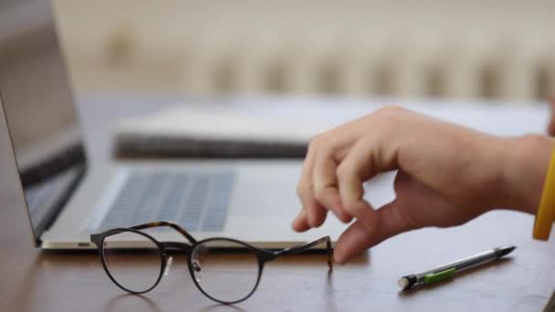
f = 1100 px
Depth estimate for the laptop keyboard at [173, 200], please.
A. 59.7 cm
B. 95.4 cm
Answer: B. 95.4 cm
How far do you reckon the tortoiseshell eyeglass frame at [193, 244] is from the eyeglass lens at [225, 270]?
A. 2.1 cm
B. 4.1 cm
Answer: B. 4.1 cm
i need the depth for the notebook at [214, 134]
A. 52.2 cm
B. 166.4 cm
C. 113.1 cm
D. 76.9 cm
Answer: C. 113.1 cm
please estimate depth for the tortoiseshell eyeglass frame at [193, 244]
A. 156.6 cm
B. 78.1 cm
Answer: B. 78.1 cm
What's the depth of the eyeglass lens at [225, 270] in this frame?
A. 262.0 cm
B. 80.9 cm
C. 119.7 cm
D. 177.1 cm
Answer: B. 80.9 cm
